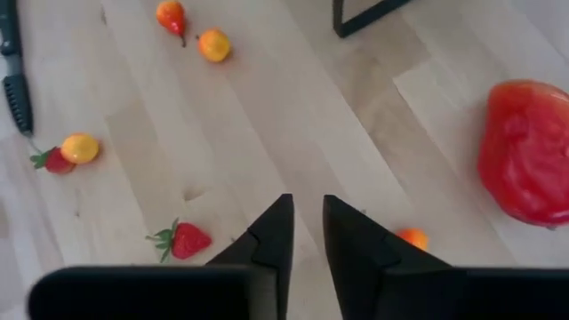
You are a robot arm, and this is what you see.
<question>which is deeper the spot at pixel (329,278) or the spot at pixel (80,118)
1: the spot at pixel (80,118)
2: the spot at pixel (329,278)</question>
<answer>1</answer>
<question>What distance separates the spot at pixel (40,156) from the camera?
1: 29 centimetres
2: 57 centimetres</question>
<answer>1</answer>
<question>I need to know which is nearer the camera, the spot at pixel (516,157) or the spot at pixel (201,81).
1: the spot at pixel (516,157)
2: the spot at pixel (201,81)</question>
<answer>1</answer>
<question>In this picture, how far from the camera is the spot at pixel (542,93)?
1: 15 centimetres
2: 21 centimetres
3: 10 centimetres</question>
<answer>2</answer>
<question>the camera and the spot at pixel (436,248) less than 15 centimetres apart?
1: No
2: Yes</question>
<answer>1</answer>
